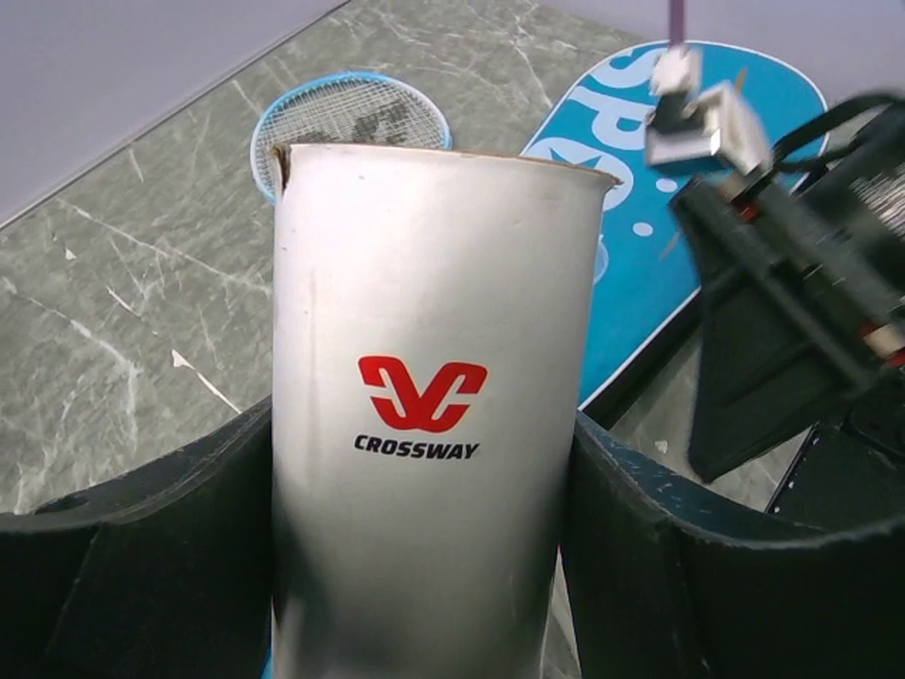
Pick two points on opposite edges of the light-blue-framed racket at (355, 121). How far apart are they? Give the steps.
True span ≈ 19.4 cm
Edges: (251, 154), (428, 99)
Apparent span = √((428 − 251)² + (154 − 99)²) = 185 px
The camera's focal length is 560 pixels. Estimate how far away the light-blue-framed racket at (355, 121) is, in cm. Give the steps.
Distance from the camera = focal length × true span ÷ apparent span = 560 × 19.4 ÷ 185 = 58.7 cm
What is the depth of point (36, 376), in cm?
46.5
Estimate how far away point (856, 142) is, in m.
0.213
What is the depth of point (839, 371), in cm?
19.2
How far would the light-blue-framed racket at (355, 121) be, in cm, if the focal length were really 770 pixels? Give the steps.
Distance from the camera = focal length × true span ÷ apparent span = 770 × 19.4 ÷ 185 = 80.7 cm
